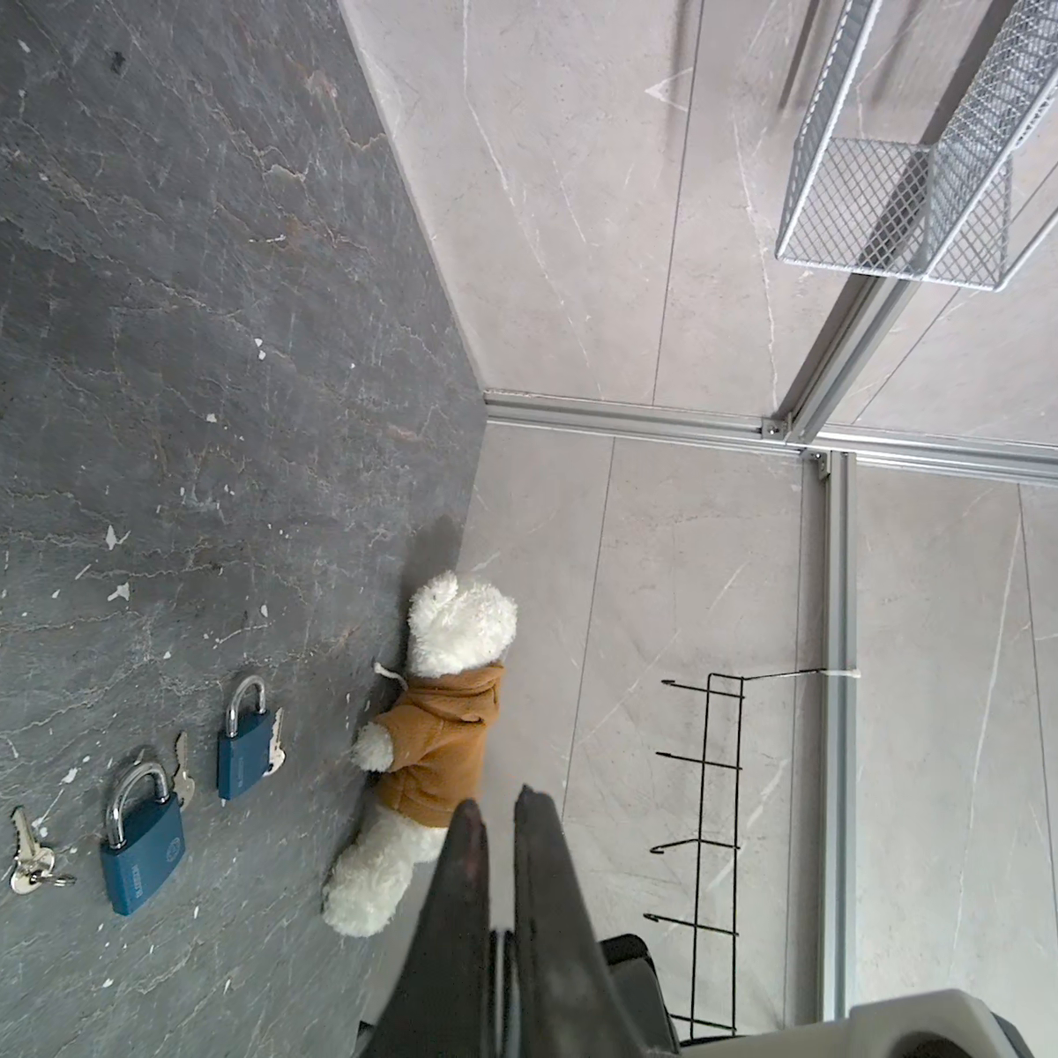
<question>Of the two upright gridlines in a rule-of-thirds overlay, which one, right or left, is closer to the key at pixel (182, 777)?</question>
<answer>Left.</answer>
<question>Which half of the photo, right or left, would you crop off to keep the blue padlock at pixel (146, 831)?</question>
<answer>Right.</answer>
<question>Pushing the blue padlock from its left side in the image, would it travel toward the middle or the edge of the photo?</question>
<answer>The middle.</answer>
